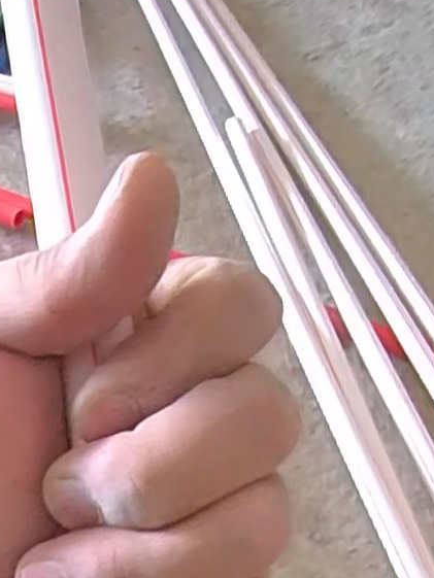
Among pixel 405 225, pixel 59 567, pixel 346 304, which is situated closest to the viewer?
pixel 59 567

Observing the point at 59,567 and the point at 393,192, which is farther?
the point at 393,192

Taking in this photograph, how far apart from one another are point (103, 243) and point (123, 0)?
107.0cm

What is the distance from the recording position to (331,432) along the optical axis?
2.134 feet

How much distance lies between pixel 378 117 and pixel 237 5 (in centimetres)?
31.1

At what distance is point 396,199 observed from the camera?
2.742 ft

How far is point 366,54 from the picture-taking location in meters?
1.021

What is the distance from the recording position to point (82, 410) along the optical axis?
0.569 feet

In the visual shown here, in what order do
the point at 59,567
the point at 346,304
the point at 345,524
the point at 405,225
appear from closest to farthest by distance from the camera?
the point at 59,567
the point at 345,524
the point at 346,304
the point at 405,225

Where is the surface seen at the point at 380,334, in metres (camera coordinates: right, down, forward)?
(0.145, 0.040, 0.688)

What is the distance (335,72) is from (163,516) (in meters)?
0.904

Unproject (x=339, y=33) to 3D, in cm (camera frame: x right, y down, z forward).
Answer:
(16.8, -34.9, 106.4)

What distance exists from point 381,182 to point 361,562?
1.420ft

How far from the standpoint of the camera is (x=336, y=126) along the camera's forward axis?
92.5 centimetres

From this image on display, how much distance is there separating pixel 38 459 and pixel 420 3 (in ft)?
3.593

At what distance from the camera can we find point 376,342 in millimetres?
687

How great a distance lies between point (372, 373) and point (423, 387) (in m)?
0.044

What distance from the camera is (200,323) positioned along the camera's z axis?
17.4 cm

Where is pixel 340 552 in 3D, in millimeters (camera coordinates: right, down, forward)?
(91, 194, 577)

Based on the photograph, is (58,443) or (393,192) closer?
(58,443)

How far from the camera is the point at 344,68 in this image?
996 mm

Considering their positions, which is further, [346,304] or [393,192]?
[393,192]

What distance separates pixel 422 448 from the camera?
0.640m
